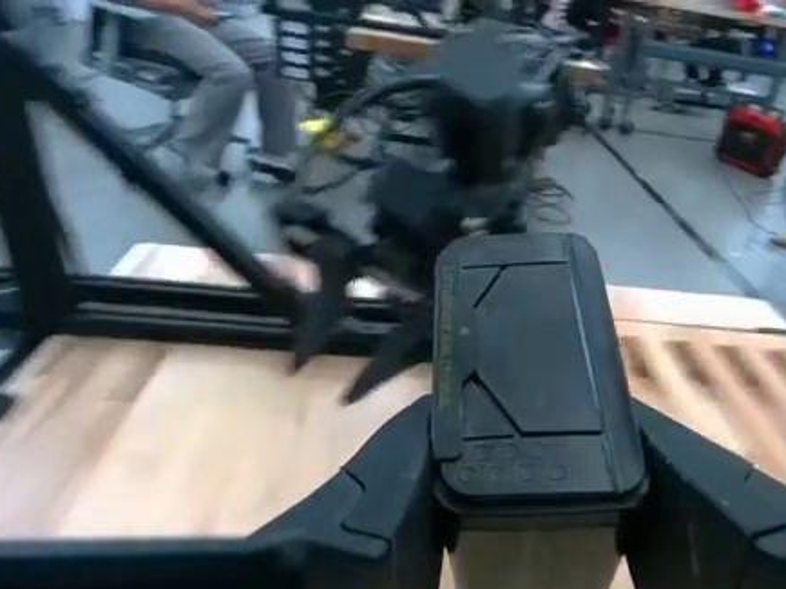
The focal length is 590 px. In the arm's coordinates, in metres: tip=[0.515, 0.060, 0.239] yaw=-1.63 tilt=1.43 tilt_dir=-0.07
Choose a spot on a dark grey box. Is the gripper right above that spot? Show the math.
Dark grey box: at (533, 381)
Spot straight below the gripper: (523, 422)
Error right in the image ≈ -0.003 m
Error up in the image ≈ -0.014 m, after correcting for the viewing angle (in raw pixels, the point is above the landing spot)
Image right, in the arm's axes = (cos(yaw), sin(yaw)) = (cos(-1.63), sin(-1.63)) = (-0.059, -0.998)
Image up, in the arm's axes = (-sin(yaw), cos(yaw)) = (0.998, -0.059)
Move = error right × image right + error up × image up = -0.003 × (-0.059, -0.998) + (-0.014) × (0.998, -0.059) = (-0.014, 0.004) m
Target = tip + move = (0.515, 0.060) + (-0.014, 0.004) = (0.501, 0.064) m
Distance to move = √((-0.014)² + 0.004²) = 0.015 m
Lined up (within 0.02 m)? 0.015 < 0.02, so yes
